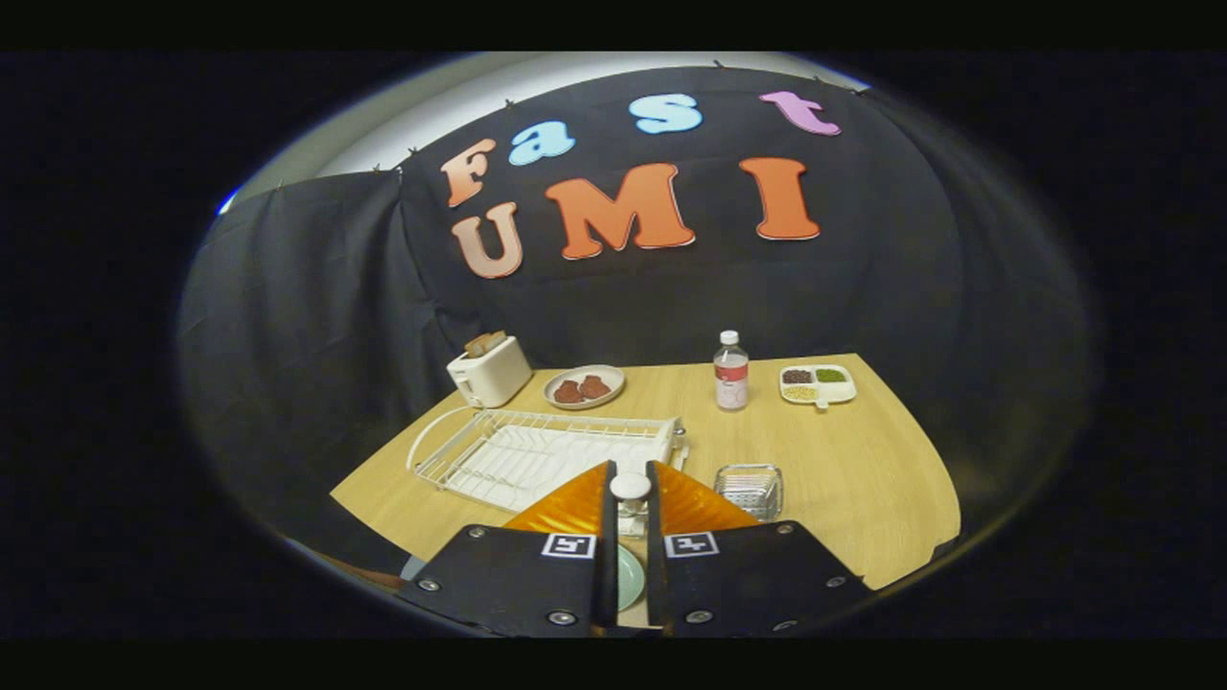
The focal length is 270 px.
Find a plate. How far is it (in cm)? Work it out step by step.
Pixel: (611, 375)
Edge pixels: (545, 397), (624, 377)
Size in the image = √((624 − 545)² + (397 − 377)²) = 81 px
Real size ≈ 20.2 cm
Depth = focal length × real size ÷ size in the image = 270 × 20.2 ÷ 81 = 67.3 cm
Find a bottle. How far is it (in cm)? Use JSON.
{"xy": [730, 356], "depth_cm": 42.6}
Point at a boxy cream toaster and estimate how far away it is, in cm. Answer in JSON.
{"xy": [492, 375], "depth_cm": 61.3}
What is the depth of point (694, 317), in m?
0.666
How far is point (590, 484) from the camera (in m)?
0.118
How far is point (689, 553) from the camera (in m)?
0.065
